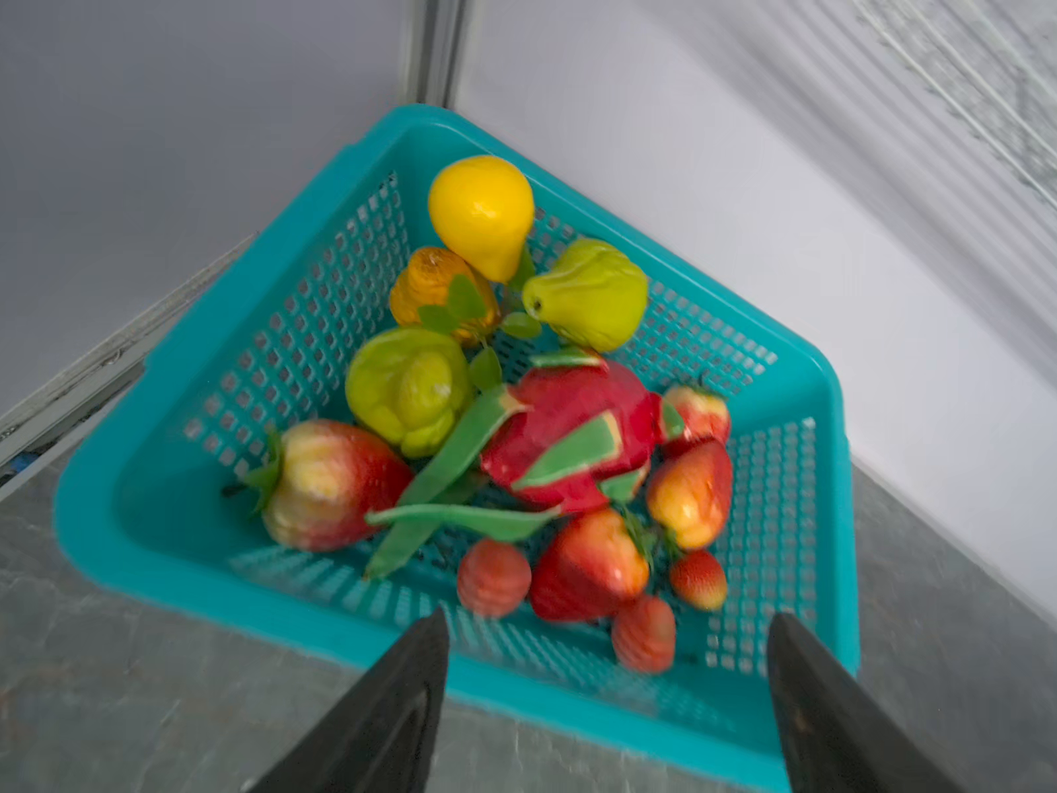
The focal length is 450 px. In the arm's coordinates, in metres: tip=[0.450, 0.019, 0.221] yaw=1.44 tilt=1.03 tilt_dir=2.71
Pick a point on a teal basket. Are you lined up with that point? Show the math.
Teal basket: at (839, 481)
Where the gripper would land if lowered vertically: (475, 650)
Offset right in the image ≈ 0.231 m
Offset up in the image ≈ 0.092 m
Image right, in the arm's axes = (cos(yaw), sin(yaw)) = (cos(1.44), sin(1.44)) = (0.130, 0.991)
Image up, in the arm's axes = (-sin(yaw), cos(yaw)) = (-0.991, 0.130)
Move = offset right · image right + offset up · image up = 0.231 · (0.130, 0.991) + 0.092 · (-0.991, 0.130) = (-0.061, 0.241) m
Target = tip + move = (0.450, 0.019) + (-0.061, 0.241) = (0.389, 0.260) m
Length of the move = √((-0.061)² + 0.241²) = 0.249 m
Lined up (within 0.02 m)? 0.249 ≥ 0.02, so no
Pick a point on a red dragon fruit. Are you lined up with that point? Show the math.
Red dragon fruit: at (572, 440)
Where the gripper would land if lowered vertically: (475, 650)
Offset right in the image ≈ 0.041 m
Offset up in the image ≈ 0.090 m
Image right, in the arm's axes = (cos(yaw), sin(yaw)) = (cos(1.44), sin(1.44)) = (0.130, 0.991)
Image up, in the arm's axes = (-sin(yaw), cos(yaw)) = (-0.991, 0.130)
Move = offset right · image right + offset up · image up = 0.041 · (0.130, 0.991) + 0.090 · (-0.991, 0.130) = (-0.084, 0.052) m
Target = tip + move = (0.450, 0.019) + (-0.084, 0.052) = (0.366, 0.071) m
Length of the move = √((-0.084)² + 0.052²) = 0.099 m
Lined up (within 0.02 m)? 0.099 ≥ 0.02, so no
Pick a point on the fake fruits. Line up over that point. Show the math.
Fake fruits: at (435, 384)
Where the gripper would land if lowered vertically: (475, 650)
Offset right in the image ≈ -0.029 m
Offset up in the image ≈ 0.116 m
Image right, in the arm's axes = (cos(yaw), sin(yaw)) = (cos(1.44), sin(1.44)) = (0.130, 0.991)
Image up, in the arm's axes = (-sin(yaw), cos(yaw)) = (-0.991, 0.130)
Move = offset right · image right + offset up · image up = -0.029 · (0.130, 0.991) + 0.116 · (-0.991, 0.130) = (-0.119, -0.014) m
Target = tip + move = (0.450, 0.019) + (-0.119, -0.014) = (0.331, 0.005) m
Length of the move = √((-0.119)² + (-0.014)²) = 0.120 m
Lined up to begin with (within 0.02 m)? 0.120 ≥ 0.02, so no
